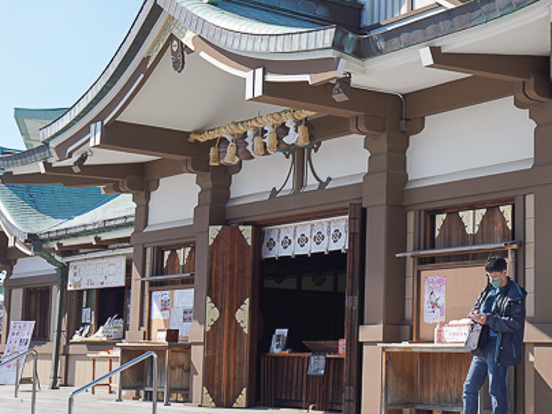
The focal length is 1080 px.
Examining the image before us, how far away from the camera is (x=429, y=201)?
11.7m

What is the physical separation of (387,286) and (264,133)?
3.13 metres

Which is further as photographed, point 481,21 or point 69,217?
point 69,217

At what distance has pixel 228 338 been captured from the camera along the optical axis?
14.7 metres

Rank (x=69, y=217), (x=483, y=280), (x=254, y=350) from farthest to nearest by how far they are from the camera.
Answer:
(x=69, y=217)
(x=254, y=350)
(x=483, y=280)

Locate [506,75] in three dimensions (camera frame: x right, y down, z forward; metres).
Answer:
(2.14, -1.22, 9.88)

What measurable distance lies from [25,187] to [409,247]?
13.3 m

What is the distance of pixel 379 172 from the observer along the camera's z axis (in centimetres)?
1210

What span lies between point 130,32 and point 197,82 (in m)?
1.04

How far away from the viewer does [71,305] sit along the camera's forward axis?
2171cm

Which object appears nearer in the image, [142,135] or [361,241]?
[361,241]

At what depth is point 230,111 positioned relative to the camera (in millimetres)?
14830

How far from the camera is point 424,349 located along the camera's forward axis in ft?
35.9

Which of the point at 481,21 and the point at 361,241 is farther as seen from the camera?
the point at 361,241

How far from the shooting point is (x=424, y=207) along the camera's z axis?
11.8 metres

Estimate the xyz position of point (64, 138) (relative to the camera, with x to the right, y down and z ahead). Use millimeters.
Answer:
(-2909, -957, 15423)

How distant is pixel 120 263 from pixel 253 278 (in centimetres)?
566

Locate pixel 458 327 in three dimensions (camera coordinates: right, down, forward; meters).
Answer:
(1.85, 1.22, 10.87)

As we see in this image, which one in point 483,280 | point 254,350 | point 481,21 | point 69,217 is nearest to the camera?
point 481,21

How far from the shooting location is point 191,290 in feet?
53.3

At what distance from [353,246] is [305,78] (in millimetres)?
2607

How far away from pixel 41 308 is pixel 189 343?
8673mm

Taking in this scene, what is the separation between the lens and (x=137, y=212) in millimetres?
17553
